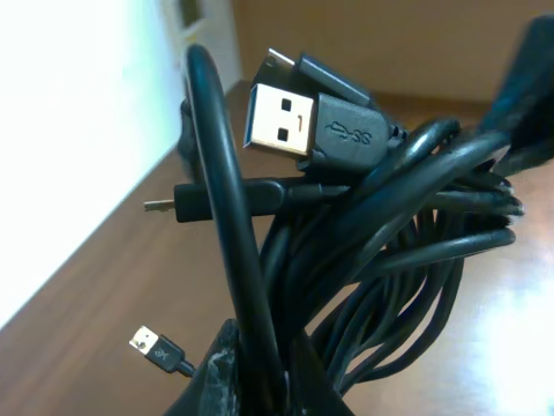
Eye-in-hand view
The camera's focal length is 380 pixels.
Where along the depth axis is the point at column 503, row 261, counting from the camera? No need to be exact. 50 cm
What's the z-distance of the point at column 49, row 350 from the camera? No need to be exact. 46 cm
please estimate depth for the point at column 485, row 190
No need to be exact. 12 cm
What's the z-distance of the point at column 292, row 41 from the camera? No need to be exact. 87 cm
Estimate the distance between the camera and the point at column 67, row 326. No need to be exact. 48 cm
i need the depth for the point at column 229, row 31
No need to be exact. 87 cm
